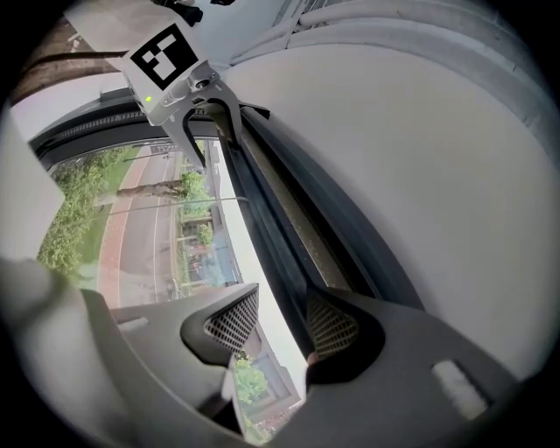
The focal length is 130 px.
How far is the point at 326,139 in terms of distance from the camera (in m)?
0.25

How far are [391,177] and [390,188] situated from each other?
17 mm

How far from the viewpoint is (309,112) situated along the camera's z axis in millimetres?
267

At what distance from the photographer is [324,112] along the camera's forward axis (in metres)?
0.23

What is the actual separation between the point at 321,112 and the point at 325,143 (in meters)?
0.07

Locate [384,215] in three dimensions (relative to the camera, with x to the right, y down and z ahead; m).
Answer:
(0.164, -0.008, 0.180)

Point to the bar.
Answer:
(262, 218)

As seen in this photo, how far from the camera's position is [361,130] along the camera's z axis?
0.18 m

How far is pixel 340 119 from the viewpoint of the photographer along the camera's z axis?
208 millimetres

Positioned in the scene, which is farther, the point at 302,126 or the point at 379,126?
the point at 302,126

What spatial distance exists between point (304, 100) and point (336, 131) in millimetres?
148

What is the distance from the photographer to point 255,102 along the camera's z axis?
495 millimetres

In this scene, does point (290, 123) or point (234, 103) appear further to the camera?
point (290, 123)

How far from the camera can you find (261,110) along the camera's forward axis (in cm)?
37.0

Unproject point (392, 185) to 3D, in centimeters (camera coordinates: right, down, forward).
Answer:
(16.7, -5.4, 16.2)

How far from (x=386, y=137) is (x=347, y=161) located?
0.261 ft

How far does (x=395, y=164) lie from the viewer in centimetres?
15.2

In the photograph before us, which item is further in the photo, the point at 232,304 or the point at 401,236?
the point at 401,236
